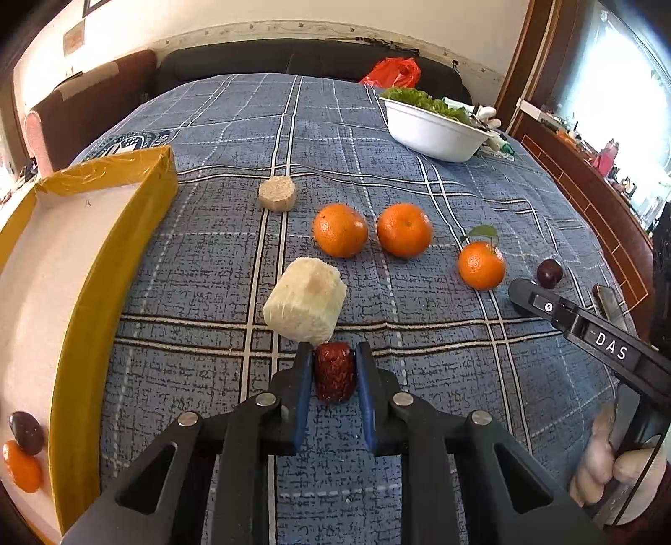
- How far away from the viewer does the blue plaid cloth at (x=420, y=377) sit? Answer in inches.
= 5.1
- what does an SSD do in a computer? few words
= Stores data on flash memory
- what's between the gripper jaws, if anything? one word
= date
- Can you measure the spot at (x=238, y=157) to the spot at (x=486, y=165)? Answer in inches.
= 12.3
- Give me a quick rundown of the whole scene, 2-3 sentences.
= An indoor room with a cloth-covered surface holding assorted produce, plus a white container of leafy greens toward the back. A shallow tray with yellow-taped edges sits on the left, and dark seating is behind. Black gripper jaws reach in from the bottom, and a gloved hand is at the lower right.
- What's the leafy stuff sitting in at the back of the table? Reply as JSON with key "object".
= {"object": "white bowl"}
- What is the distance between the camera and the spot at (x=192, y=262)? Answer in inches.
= 5.9
